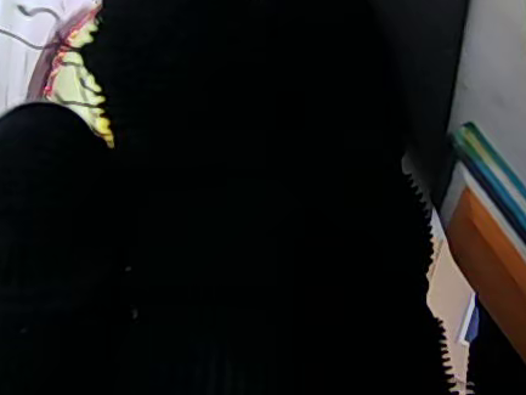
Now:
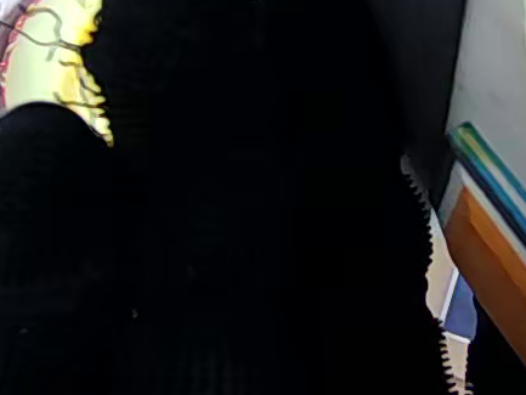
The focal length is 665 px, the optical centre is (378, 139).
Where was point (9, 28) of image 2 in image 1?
[52, 53]
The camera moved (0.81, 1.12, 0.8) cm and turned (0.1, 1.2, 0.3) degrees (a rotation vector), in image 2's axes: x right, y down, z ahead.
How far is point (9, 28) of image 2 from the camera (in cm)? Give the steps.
Match in image 1: (52, 53)
Lens distortion: small
Without the rotation = (52, 53) rotated by (-0.1, -1.2, -0.3) degrees = (34, 55)
Shift in y = 55 − 28 = 27 px
Pixels from centre = 55 − 139 = -84 px
Depth = (focal length × move down − pixels from centre × move ahead) ÷ shift = (665 × 1.12 − (-84) × 0.8) ÷ 27 = (744.8 − (-67.2)) ÷ 27 = 812 ÷ 27 = 30.1 cm
